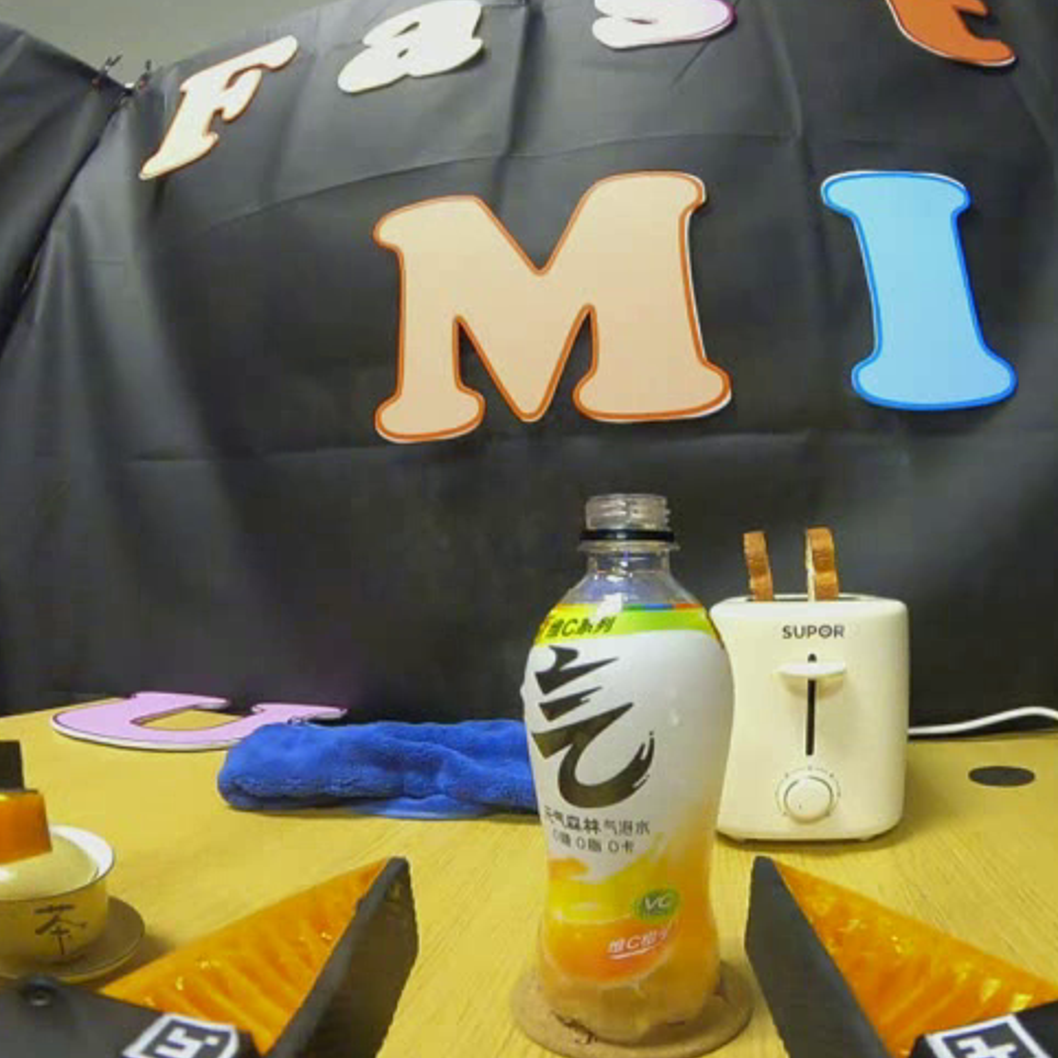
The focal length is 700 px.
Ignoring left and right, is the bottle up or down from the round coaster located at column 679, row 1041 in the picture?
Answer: up
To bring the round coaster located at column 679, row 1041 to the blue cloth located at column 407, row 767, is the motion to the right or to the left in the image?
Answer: left
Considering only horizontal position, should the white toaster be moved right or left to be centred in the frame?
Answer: left
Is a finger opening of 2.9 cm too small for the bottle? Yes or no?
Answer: yes
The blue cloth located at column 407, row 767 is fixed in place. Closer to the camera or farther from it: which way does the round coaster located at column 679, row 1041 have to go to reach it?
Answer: farther
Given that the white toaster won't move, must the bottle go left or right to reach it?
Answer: right
